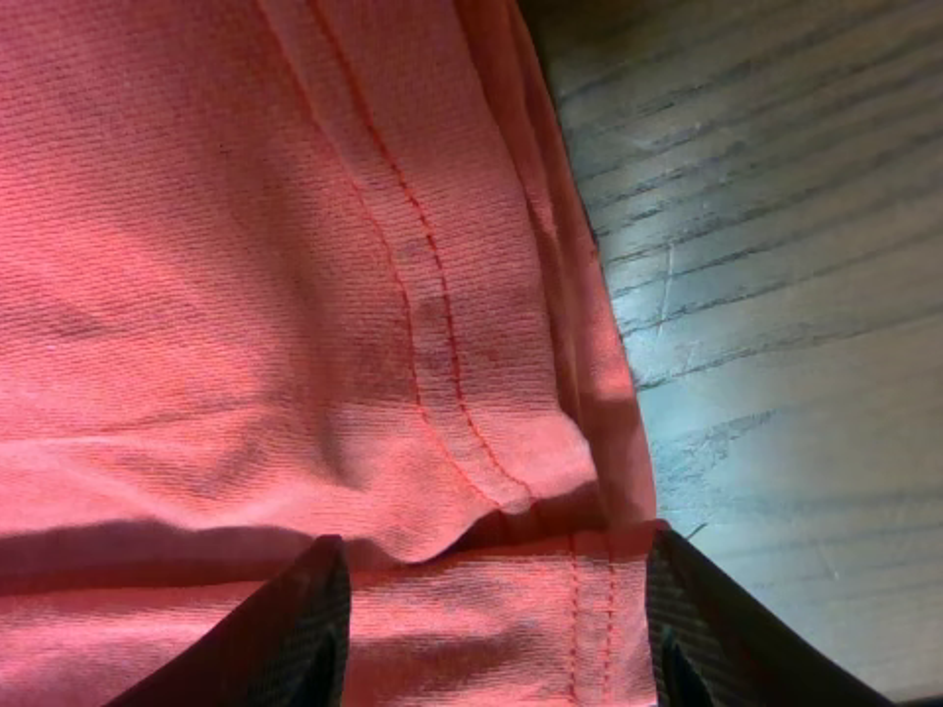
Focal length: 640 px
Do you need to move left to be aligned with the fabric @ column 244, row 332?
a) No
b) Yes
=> b
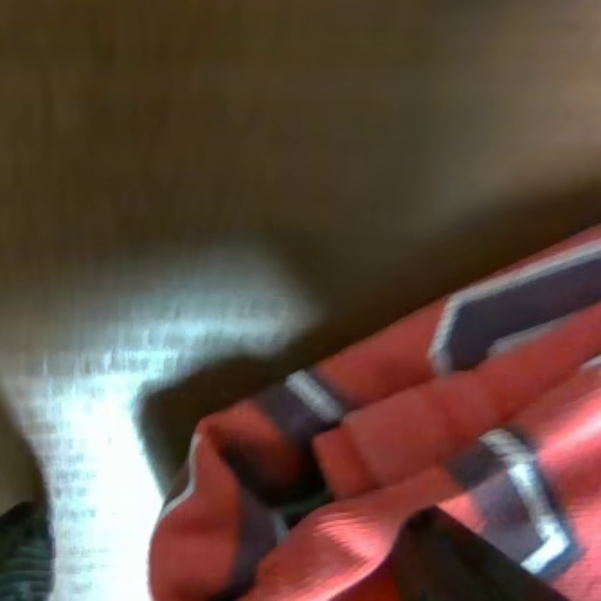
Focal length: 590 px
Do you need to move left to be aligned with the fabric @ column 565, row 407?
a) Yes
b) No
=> b
